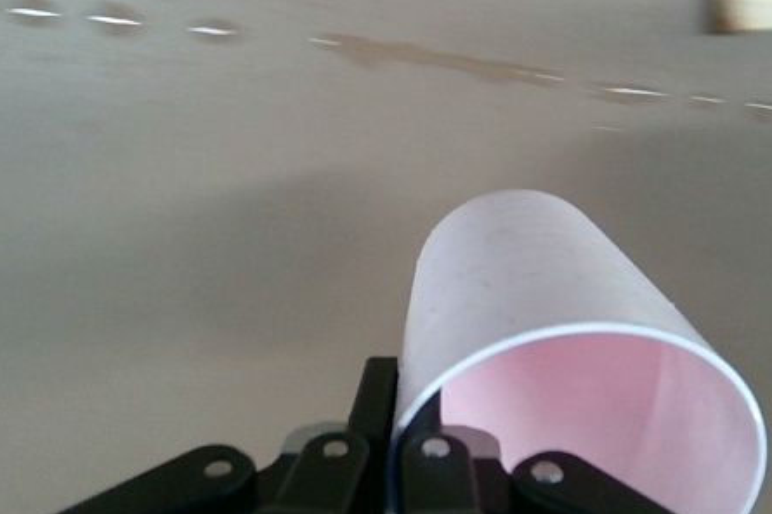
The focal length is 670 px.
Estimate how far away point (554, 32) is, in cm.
32.1
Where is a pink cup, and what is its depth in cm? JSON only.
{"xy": [561, 369], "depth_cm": 20.5}
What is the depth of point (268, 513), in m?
0.096
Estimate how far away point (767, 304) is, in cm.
35.9
